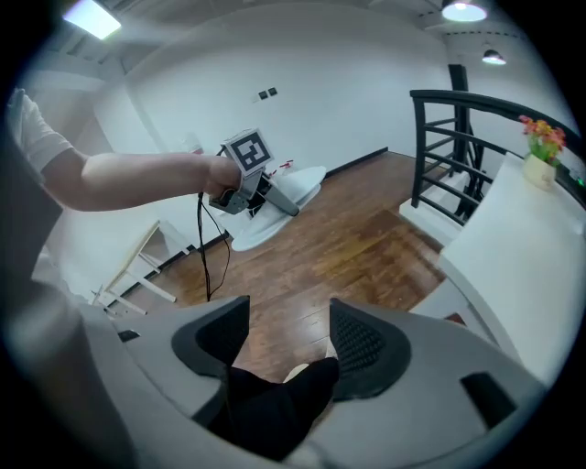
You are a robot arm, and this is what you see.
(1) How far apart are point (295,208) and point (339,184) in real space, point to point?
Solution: 1.89 metres.
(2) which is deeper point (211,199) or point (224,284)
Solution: Point (224,284).
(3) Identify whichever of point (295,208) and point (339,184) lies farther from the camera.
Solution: Point (339,184).
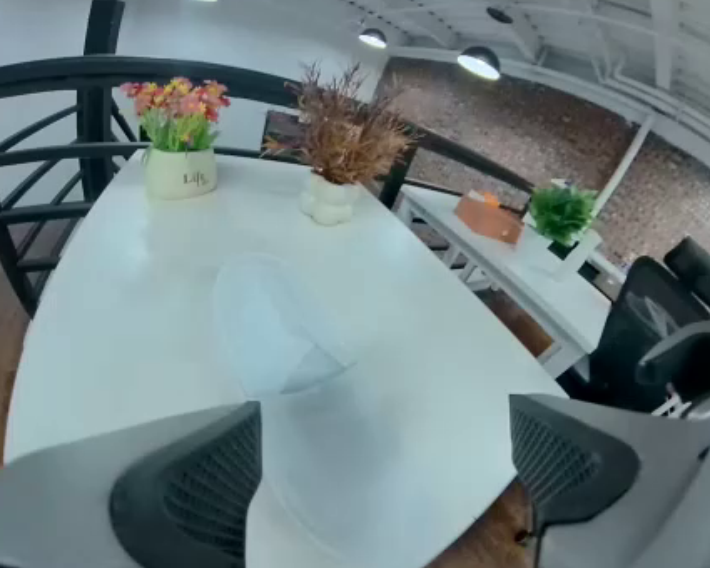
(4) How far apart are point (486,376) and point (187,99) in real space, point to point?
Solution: 0.60 metres.
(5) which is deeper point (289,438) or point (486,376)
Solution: Point (486,376).
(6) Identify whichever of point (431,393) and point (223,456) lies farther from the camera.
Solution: Point (431,393).
